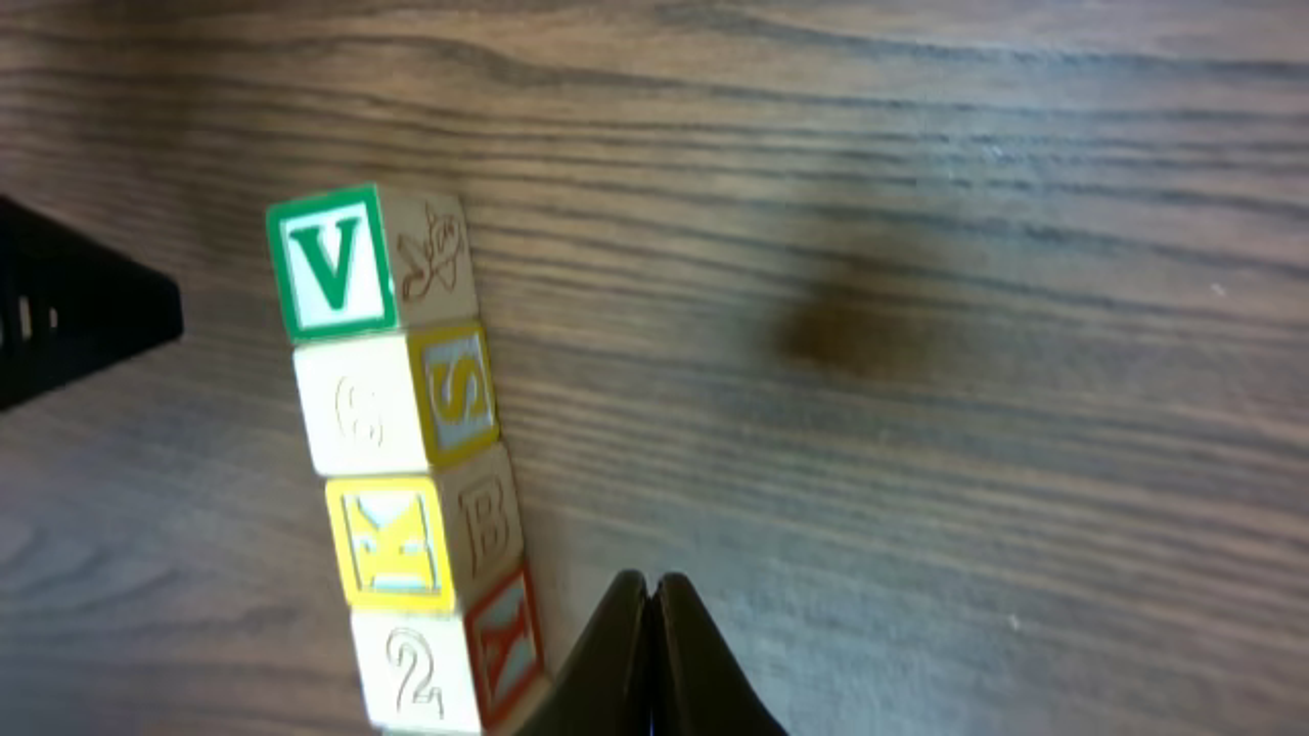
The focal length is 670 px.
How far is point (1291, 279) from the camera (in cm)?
11.2
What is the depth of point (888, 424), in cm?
13.6
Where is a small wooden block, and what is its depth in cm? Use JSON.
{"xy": [424, 528], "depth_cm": 13.9}
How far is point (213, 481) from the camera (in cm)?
19.9
